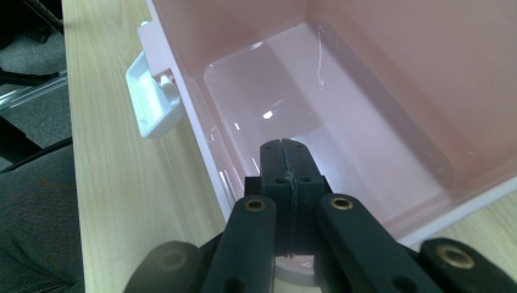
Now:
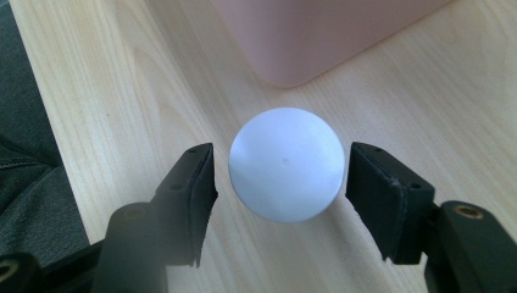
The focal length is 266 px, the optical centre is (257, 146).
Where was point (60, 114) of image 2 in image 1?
[93, 274]
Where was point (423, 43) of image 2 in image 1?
hidden
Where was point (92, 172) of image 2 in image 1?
out of view
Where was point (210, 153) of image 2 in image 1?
on the gripper
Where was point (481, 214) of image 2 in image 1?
on the gripper
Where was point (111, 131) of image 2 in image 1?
out of view
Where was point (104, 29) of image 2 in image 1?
[142, 201]
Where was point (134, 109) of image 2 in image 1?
hidden
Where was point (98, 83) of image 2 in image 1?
[129, 249]
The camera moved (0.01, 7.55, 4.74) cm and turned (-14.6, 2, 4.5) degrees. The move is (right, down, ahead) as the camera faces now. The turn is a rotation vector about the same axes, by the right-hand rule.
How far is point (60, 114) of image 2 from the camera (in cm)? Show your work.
Same point in image 1: (93, 274)
Lens distortion: small
With the camera's turn undone = (93, 274) rotated by (14.6, -2, -4.5) degrees = (103, 211)
Disparity in y = 211 - 114 = 97 px
Pixels from centre = 211 - 146 = 65 px
Depth = (focal length · move down - pixels from centre · move ahead) / disparity = (266 · 7.55 - 65 · 4.74) / 97 = (2008.3 - 308.1) / 97 = 1700.2 / 97 = 17.5 cm
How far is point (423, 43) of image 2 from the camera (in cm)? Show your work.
Same point in image 1: hidden, so can't triangulate
Depth ≈ 14.9 cm
